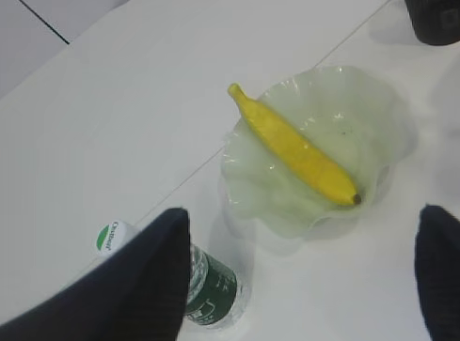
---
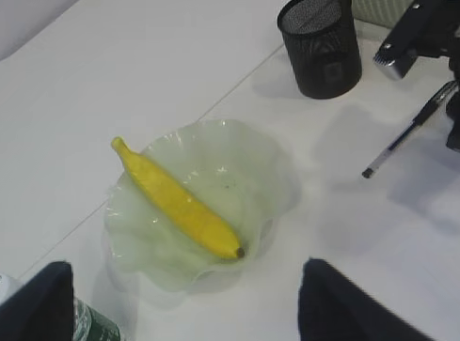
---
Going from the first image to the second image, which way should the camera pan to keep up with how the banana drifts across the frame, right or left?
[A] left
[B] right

A

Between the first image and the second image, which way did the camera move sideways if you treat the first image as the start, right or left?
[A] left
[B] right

B

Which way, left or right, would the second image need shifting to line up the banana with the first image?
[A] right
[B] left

A

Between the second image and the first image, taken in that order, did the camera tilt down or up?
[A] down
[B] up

A

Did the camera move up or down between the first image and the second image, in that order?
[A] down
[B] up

B

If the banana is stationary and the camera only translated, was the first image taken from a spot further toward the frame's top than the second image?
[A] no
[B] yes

A

